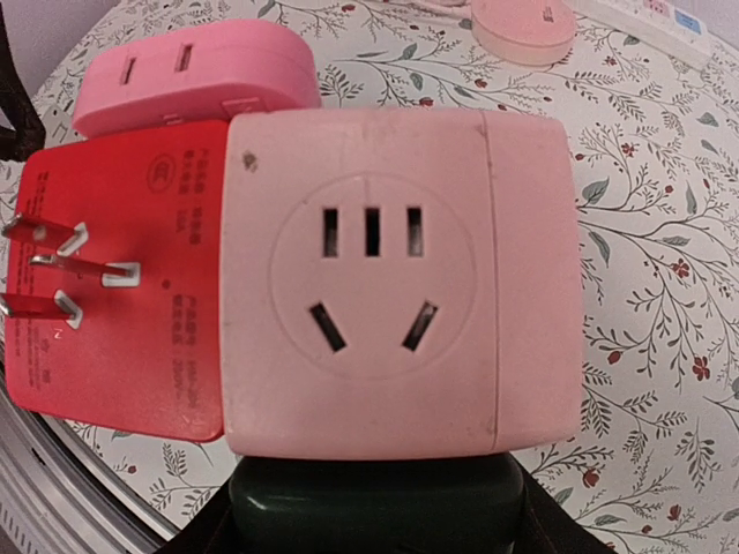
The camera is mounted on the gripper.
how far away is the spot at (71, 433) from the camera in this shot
0.240m

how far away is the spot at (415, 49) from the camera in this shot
0.318m

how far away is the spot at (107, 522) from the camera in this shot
0.216m

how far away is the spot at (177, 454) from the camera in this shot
0.230m

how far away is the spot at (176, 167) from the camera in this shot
0.065m

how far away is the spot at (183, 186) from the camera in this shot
0.065m

